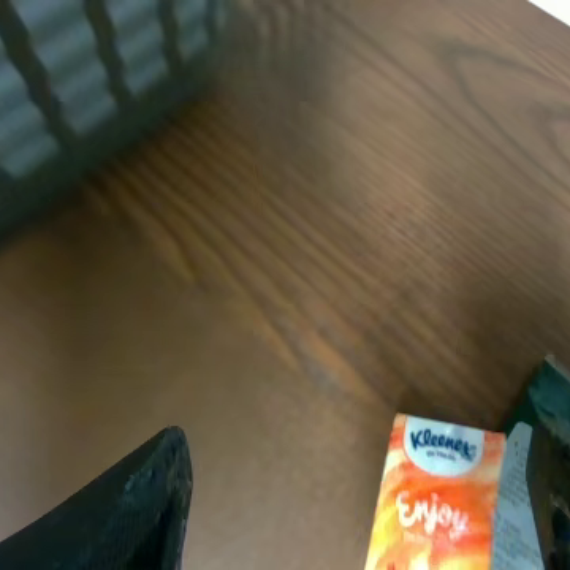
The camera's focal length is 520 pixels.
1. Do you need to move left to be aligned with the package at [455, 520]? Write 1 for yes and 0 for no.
0
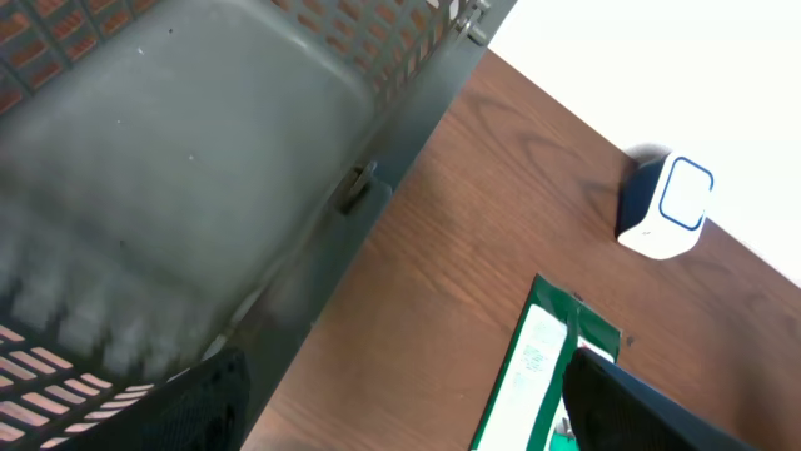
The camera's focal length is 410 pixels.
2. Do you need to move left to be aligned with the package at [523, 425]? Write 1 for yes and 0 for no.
0
